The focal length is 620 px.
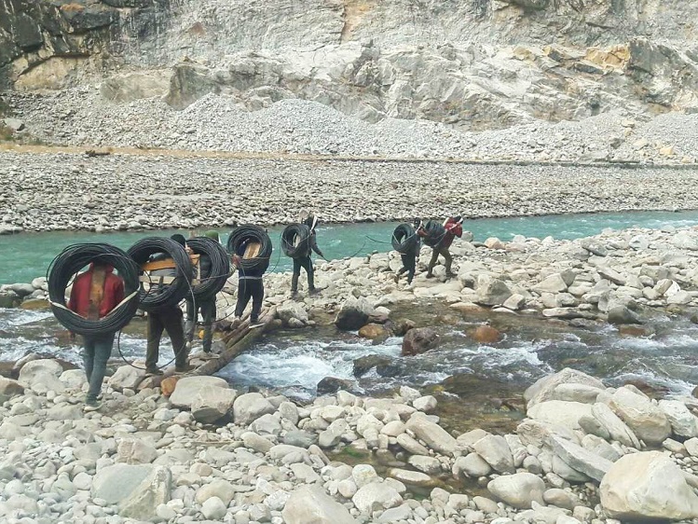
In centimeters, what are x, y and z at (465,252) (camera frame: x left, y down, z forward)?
(-295, -25, 1576)

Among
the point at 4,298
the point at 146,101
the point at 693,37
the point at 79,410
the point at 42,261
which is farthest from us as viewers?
the point at 693,37

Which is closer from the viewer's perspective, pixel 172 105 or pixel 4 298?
pixel 4 298

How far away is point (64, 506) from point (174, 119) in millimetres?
43071

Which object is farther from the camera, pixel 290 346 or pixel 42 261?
pixel 42 261

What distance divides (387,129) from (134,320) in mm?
40207

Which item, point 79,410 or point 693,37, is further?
point 693,37

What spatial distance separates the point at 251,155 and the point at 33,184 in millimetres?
15219

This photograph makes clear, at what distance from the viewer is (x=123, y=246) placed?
57.5 ft

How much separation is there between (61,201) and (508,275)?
51.6ft

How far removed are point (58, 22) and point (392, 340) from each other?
160 ft

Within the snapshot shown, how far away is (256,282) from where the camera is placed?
30.0 ft

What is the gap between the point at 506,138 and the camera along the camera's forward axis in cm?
4897

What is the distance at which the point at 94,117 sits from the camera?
43.9 meters

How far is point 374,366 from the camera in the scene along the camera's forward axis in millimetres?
7701

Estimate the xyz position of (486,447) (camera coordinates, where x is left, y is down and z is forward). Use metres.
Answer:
(-1.10, 1.48, 4.97)

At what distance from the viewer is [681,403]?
6.01 metres

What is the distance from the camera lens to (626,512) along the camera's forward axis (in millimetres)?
4106

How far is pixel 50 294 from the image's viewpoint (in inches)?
232

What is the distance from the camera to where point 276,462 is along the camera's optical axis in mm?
4813

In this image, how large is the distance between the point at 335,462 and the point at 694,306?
8825 millimetres

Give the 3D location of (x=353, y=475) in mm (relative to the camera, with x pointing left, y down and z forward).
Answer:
(-34, 1583, 4593)

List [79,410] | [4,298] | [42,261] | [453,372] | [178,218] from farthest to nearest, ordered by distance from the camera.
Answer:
[178,218] → [42,261] → [4,298] → [453,372] → [79,410]
